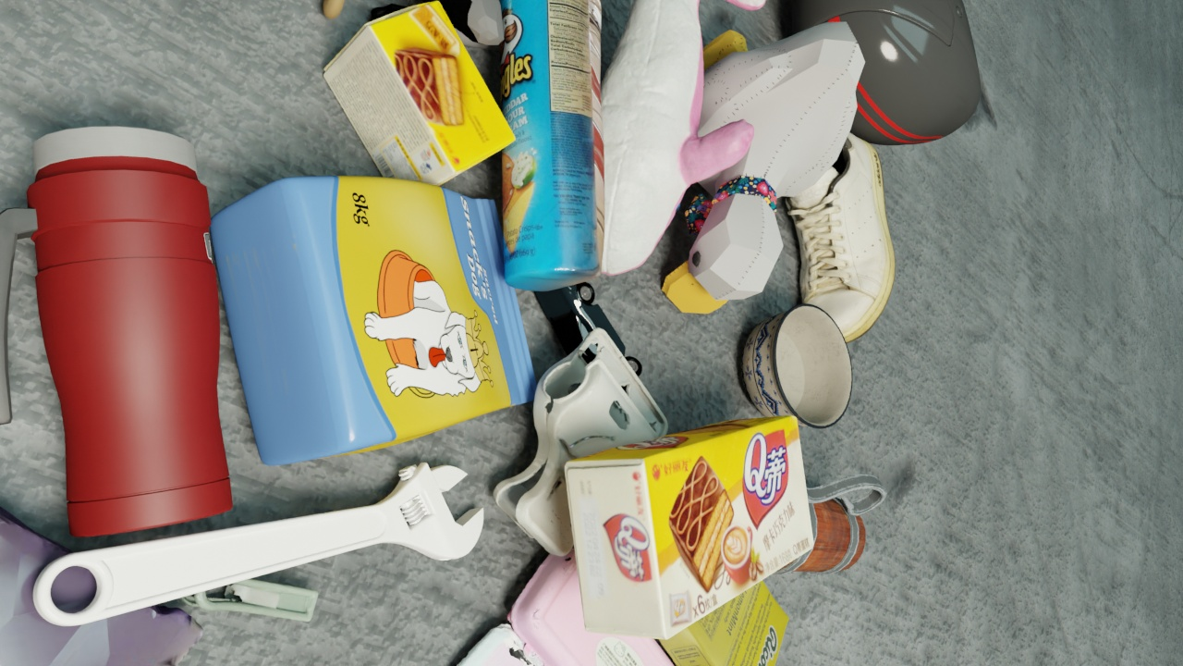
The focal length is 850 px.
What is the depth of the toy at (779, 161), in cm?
73.1
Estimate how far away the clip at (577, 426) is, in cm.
60.6
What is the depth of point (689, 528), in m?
0.568
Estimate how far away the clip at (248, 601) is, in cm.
48.7
